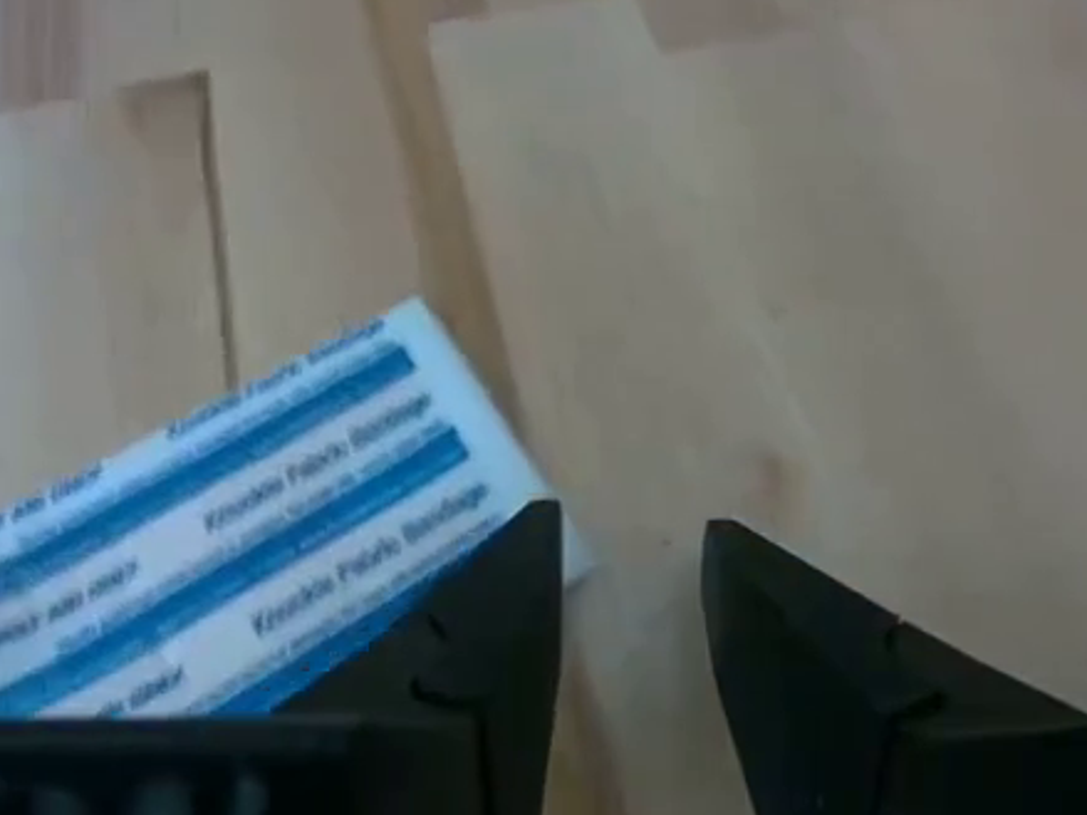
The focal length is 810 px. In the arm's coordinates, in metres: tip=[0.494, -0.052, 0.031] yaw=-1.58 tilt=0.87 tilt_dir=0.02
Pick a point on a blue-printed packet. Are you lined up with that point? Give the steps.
Blue-printed packet: pixel (196, 568)
Going straight down, the gripper lands at: (626, 569)
Gap right in the image ~ -0.063 m
Gap up in the image ~ 0.000 m
Image right, in the arm's axes = (cos(yaw), sin(yaw)) = (cos(-1.58), sin(-1.58)) = (-0.009, -1.000)
Image up, in the arm's axes = (-sin(yaw), cos(yaw)) = (1.000, -0.009)
Move = gap right * image right + gap up * image up = -0.063 * (-0.009, -1.000) + 0.000 * (1.000, -0.009) = (0.001, 0.063) m
Target = tip + move = (0.494, -0.052) + (0.001, 0.063) = (0.495, 0.011) m
Distance to move = sqrt(0.001**2 + 0.063**2) = 0.063 m
Lined up (within 0.02 m)? 0.063 >= 0.02, so no
